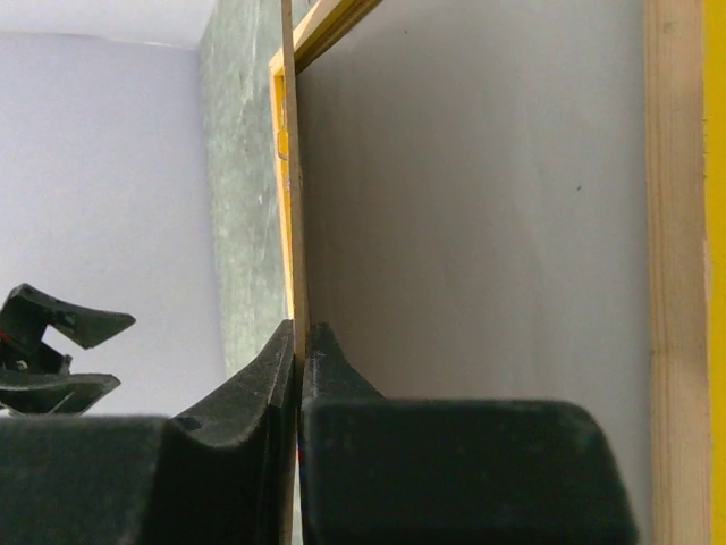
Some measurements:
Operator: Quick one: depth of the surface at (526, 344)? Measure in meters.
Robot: I'd say 0.204 m.
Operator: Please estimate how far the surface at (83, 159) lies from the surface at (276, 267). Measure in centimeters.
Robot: Roughly 46.3 cm.
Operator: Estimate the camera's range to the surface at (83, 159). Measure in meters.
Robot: Somewhere near 0.753 m.
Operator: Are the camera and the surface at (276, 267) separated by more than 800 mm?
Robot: No.
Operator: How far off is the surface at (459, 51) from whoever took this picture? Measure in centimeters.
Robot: 22.2 cm or so.
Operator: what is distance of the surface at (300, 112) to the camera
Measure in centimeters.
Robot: Looks like 40.3 cm.
